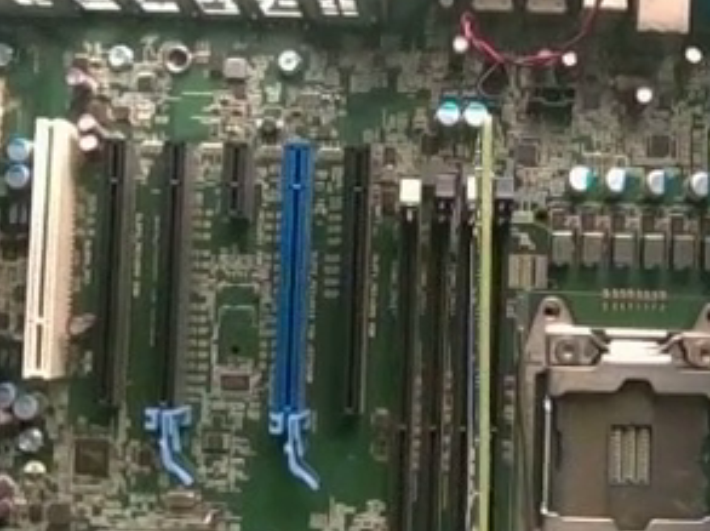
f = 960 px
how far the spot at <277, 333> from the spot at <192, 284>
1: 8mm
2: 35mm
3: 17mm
2: 35mm
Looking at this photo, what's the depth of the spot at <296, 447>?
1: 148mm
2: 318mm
2: 318mm
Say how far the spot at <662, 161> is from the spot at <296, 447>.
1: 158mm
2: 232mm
1: 158mm
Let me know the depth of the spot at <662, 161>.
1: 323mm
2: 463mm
1: 323mm
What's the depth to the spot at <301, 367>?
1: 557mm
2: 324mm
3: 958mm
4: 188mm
2: 324mm
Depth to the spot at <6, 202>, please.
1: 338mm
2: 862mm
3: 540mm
1: 338mm
